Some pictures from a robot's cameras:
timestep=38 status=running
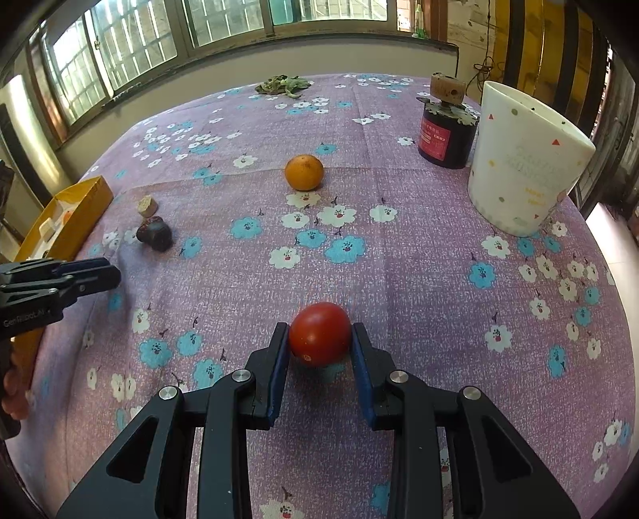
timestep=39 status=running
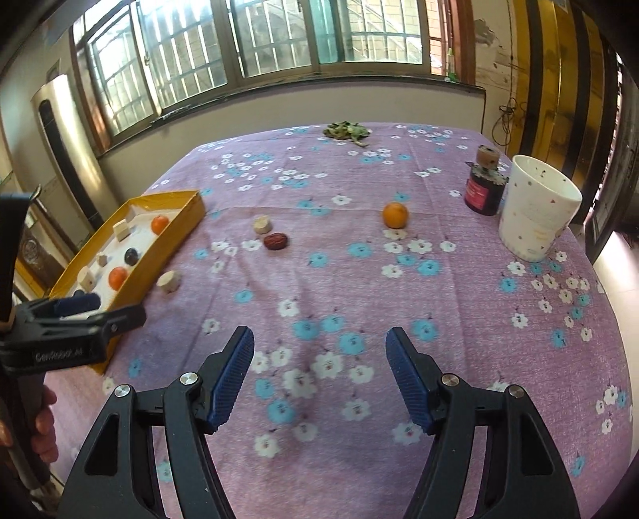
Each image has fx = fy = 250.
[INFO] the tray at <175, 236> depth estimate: 0.308 m
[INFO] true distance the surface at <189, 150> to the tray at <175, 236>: 1.380 m
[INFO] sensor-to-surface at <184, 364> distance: 0.196 m
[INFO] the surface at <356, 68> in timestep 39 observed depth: 0.981 m
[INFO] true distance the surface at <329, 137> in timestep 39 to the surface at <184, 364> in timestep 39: 0.553 m
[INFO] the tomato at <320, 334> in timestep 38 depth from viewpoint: 0.102 m
